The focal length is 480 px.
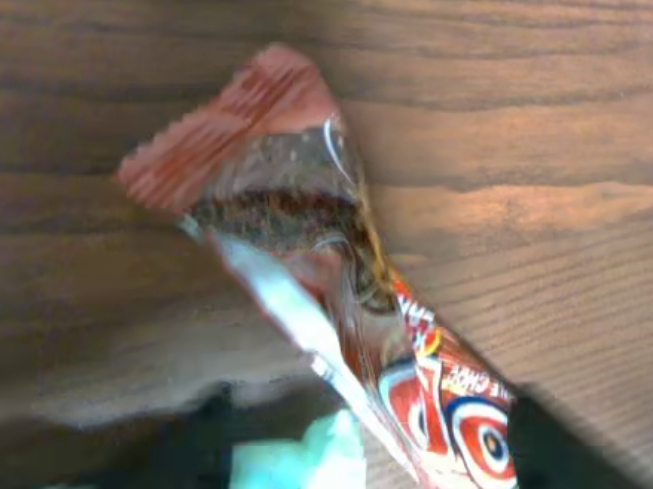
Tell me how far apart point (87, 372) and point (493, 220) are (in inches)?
4.76

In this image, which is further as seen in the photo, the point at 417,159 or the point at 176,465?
the point at 417,159

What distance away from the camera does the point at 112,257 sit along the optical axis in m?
0.119

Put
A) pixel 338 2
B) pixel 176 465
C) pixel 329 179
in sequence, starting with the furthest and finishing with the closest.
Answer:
pixel 338 2
pixel 329 179
pixel 176 465

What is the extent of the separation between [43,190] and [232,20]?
0.062m

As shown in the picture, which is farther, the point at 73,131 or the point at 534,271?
the point at 534,271

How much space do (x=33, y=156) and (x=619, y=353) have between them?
7.66 inches

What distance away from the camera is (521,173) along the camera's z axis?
156mm

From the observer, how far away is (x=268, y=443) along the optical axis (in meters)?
0.128

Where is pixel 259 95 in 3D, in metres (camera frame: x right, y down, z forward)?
(-0.015, -0.034, 0.111)

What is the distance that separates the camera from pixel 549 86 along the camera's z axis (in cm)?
16.0

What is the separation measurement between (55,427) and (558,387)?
0.151m

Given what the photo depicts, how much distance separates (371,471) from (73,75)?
0.129 metres

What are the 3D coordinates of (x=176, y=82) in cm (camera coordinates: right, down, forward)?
(-3.7, -4.0, 12.2)

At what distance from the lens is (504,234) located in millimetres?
154

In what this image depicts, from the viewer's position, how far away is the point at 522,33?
0.156 m

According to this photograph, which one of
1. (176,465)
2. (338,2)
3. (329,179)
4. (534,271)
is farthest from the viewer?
(534,271)

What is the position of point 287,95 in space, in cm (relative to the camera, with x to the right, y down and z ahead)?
(-0.8, -3.3, 10.8)

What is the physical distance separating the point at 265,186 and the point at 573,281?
119mm

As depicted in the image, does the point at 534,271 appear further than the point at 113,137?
Yes

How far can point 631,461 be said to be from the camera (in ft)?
0.574

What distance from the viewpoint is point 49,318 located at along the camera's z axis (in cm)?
11.5

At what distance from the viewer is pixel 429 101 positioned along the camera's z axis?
14.5 centimetres
